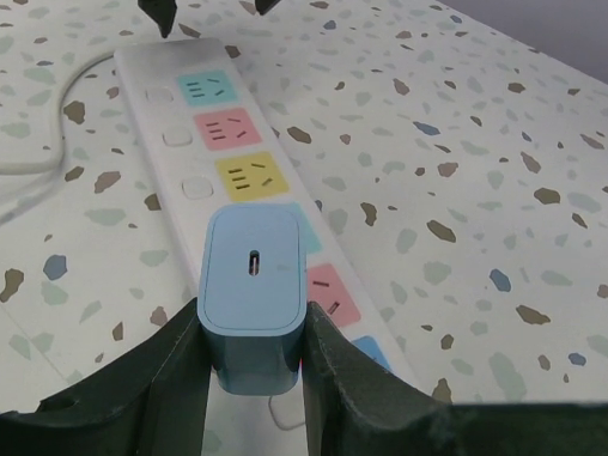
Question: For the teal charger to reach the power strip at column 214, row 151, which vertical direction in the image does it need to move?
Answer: Up

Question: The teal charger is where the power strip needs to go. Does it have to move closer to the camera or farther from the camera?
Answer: Closer

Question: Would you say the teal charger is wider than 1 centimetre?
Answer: Yes

